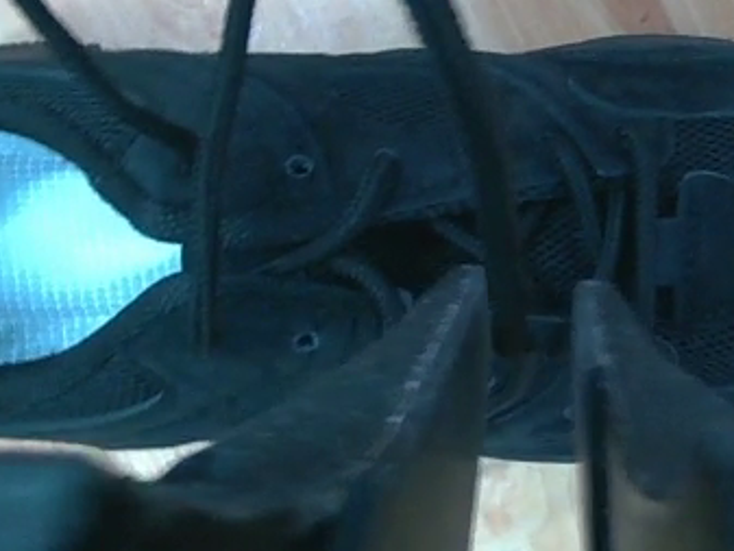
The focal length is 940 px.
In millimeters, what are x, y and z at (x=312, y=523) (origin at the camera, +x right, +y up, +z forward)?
(-3, -17, 69)

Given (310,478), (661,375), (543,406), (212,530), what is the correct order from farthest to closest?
(543,406), (661,375), (310,478), (212,530)

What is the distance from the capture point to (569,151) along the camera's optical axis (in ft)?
0.541

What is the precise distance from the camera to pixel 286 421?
9.3 cm

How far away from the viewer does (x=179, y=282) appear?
16.3 centimetres

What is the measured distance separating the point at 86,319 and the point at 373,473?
0.151 meters

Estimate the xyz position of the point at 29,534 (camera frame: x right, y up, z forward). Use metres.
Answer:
(-0.013, -0.010, 0.043)

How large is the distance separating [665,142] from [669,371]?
0.083m

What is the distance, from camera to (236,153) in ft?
0.519

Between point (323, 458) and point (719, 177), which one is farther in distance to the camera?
point (719, 177)

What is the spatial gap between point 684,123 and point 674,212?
0.064 ft

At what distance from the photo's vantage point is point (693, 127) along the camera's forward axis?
0.172m

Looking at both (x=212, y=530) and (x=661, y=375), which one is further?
(x=661, y=375)

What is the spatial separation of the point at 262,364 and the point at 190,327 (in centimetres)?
1.3

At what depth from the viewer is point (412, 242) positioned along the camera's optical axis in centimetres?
16.3

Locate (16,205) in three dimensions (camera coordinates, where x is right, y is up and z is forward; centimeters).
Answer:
(-7.5, 1.6, 22.6)

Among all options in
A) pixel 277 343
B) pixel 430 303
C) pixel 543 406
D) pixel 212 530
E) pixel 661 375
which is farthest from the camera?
pixel 543 406

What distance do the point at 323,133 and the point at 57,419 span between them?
0.073 m

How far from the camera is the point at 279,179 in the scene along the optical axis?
0.158 metres

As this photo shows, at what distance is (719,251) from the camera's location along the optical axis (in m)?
0.166

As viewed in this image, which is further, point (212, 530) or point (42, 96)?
point (42, 96)

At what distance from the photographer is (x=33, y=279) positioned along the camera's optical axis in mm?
227

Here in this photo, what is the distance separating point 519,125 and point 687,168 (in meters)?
0.033
